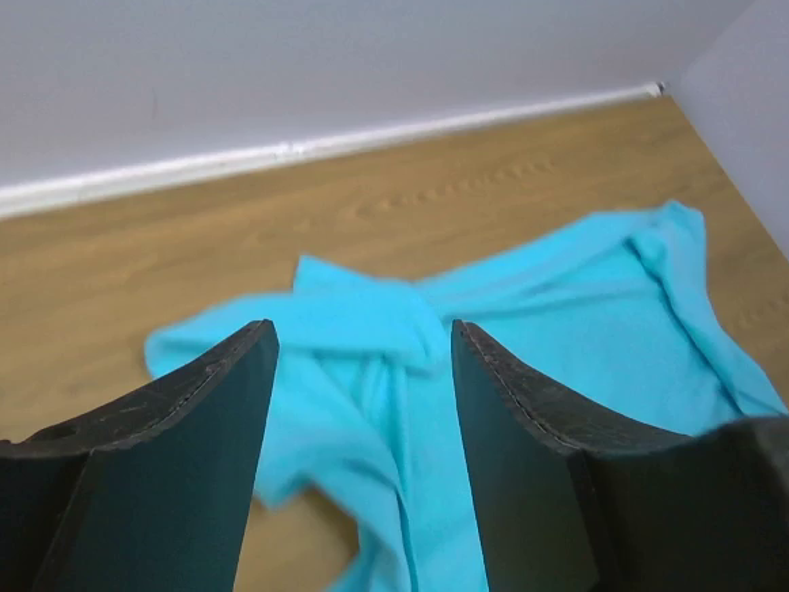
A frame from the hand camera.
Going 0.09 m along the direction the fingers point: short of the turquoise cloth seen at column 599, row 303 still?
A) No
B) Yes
B
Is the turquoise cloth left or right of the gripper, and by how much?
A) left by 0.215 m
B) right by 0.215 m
B
